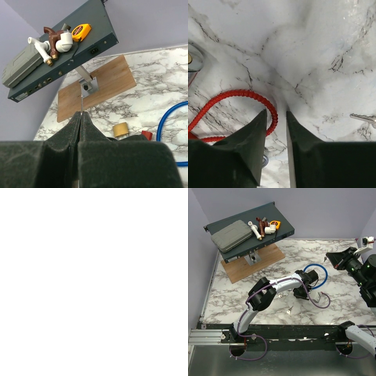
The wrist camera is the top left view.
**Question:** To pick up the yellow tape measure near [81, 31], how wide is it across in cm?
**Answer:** 7 cm.

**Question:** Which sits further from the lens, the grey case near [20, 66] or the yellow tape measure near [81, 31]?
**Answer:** The grey case.

